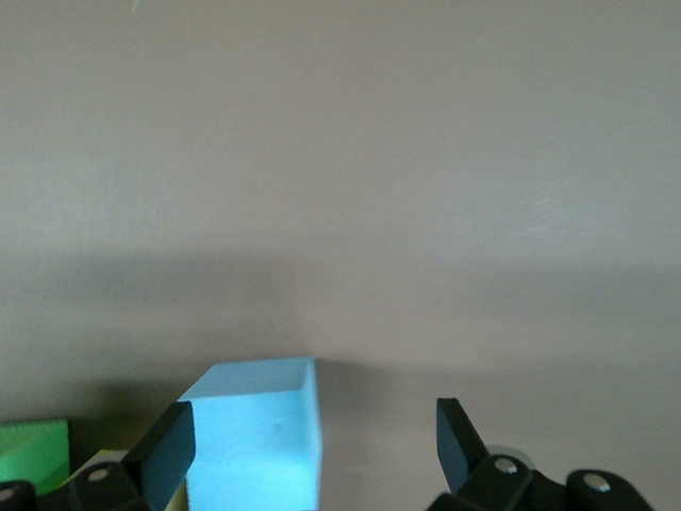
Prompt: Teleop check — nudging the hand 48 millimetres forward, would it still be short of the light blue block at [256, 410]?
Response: Nope

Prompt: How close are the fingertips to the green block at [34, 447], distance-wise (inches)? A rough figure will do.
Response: 7 inches

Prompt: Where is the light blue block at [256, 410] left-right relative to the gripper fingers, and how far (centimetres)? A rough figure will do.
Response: Left by 3 centimetres

